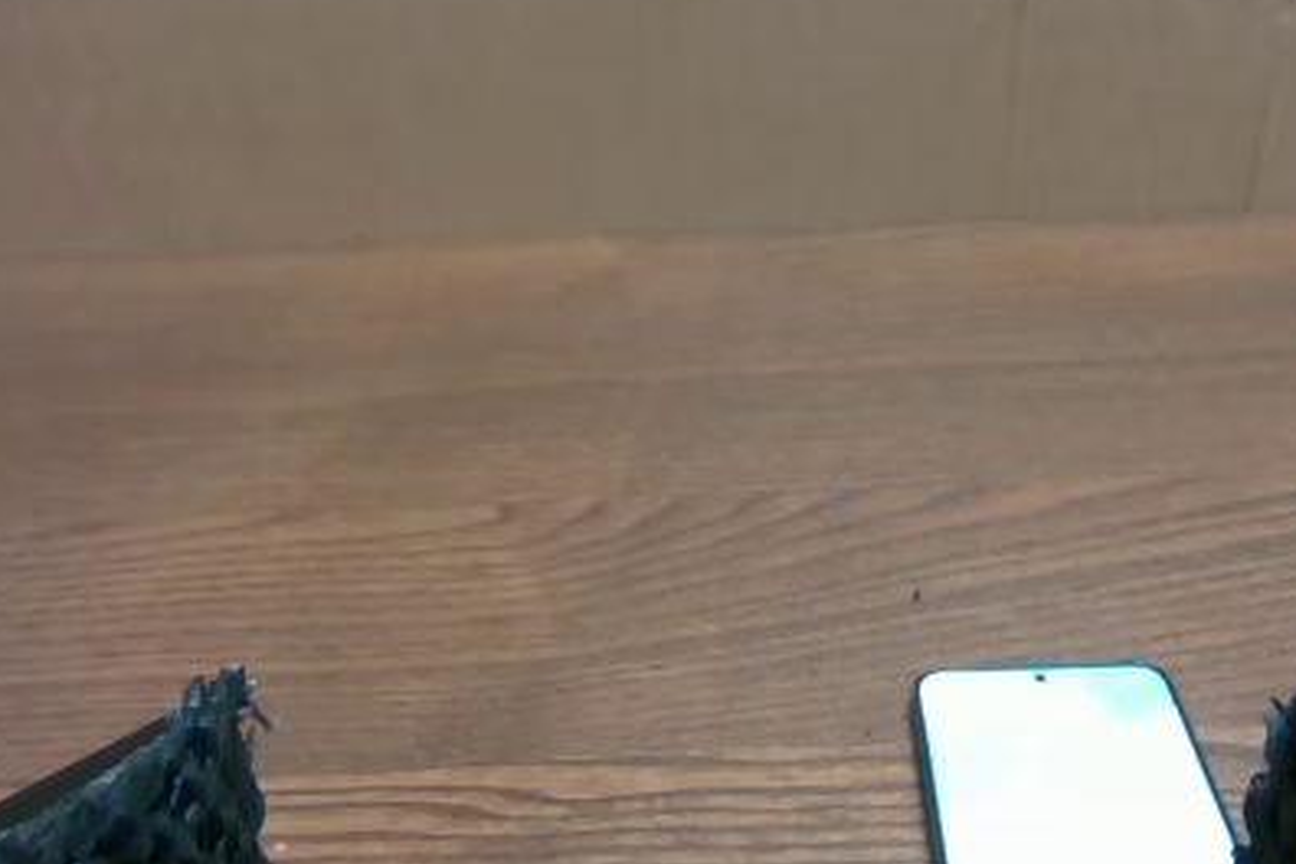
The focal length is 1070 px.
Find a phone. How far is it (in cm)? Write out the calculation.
Location: (1081, 829)
Opposite edges: (931, 824), (1222, 816)
Span in the image = √((1222 - 931)² + (824 - 816)²) = 291 px
Real span ≈ 7.5 cm
Distance from the camera = focal length · real span / span in the image = 1070 · 7.5 / 291 = 27.6 cm
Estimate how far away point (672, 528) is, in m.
0.391
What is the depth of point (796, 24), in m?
0.567
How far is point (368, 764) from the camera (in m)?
0.303
